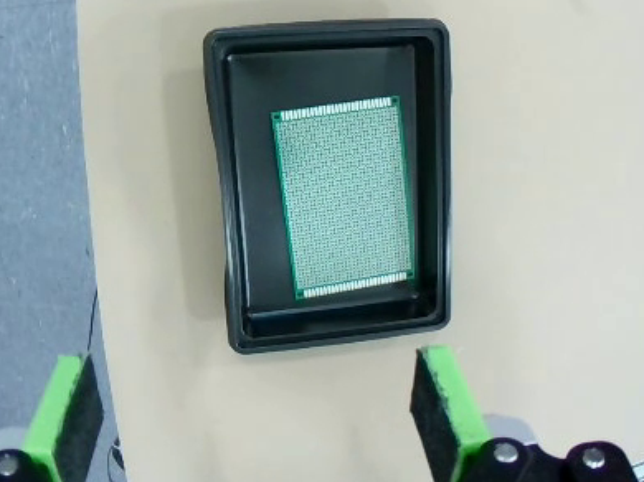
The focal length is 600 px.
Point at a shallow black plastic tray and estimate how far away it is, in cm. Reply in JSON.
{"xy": [326, 38], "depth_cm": 31.8}
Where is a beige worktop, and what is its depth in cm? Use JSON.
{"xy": [587, 23], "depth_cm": 36.3}
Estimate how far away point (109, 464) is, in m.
1.352
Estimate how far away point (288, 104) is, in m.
0.348
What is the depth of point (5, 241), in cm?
121.8
